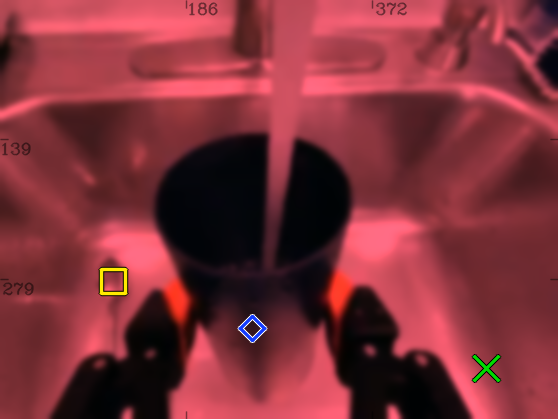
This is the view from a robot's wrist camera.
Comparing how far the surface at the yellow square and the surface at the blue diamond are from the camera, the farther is the surface at the yellow square.
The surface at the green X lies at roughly 35.1 cm from the camera.
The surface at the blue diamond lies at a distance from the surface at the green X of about 36.1 cm.
